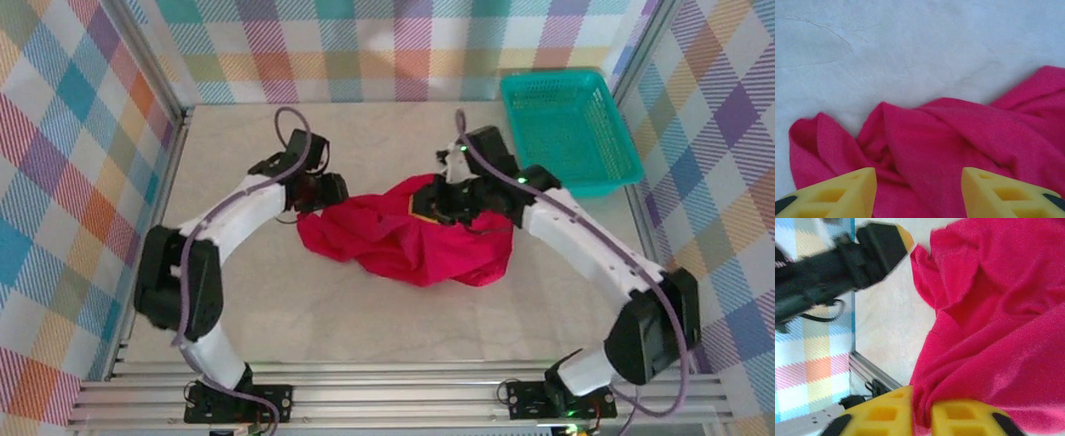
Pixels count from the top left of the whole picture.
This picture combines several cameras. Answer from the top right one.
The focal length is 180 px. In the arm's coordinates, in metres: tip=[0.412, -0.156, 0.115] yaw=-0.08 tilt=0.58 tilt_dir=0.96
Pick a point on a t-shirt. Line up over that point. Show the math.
T-shirt: pixel (956, 140)
Spot straight below the gripper: (895, 153)
Error right in the picture ≈ 0.058 m
Error up in the picture ≈ 0.008 m
Picture right, in the arm's axes = (cos(yaw), sin(yaw)) = (cos(-0.08), sin(-0.08)) = (0.997, -0.080)
Picture up, in the arm's axes = (-sin(yaw), cos(yaw)) = (0.080, 0.997)
Move = error right × picture right + error up × picture up = 0.058 × (0.997, -0.080) + 0.008 × (0.080, 0.997) = (0.058, 0.003) m
Target = tip + move = (0.412, -0.156) + (0.058, 0.003) = (0.470, -0.153) m
Distance to move = √(0.058² + 0.003²) = 0.058 m
Lined up to begin with (within 0.02 m)? 0.058 ≥ 0.02, so no
